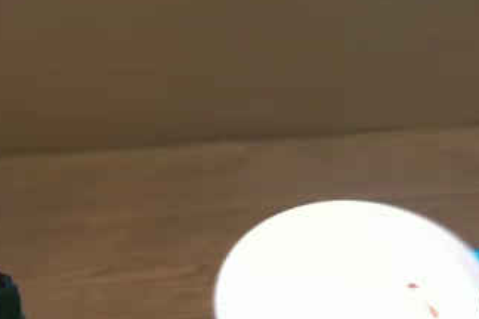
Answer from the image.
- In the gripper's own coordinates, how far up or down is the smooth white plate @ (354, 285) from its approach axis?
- Down 191 mm
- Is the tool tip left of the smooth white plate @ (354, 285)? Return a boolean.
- True
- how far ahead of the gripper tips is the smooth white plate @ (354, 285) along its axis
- Roughly 200 mm
